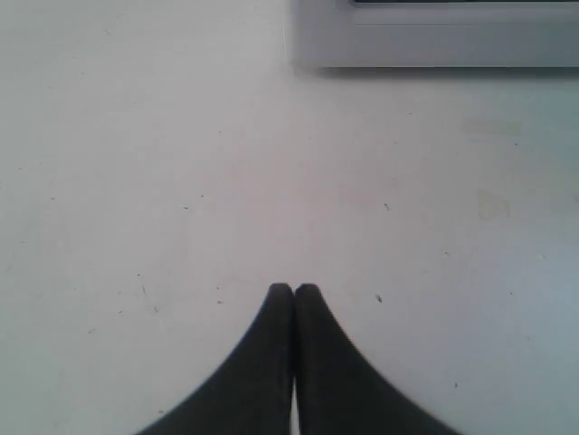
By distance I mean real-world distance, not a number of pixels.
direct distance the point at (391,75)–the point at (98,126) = 0.277 m.
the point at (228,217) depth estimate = 0.305 m.
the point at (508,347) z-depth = 0.233 m.
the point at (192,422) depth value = 0.061 m.
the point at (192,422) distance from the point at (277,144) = 0.313 m.
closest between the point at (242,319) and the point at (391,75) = The point at (242,319).
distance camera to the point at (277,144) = 0.365 m.
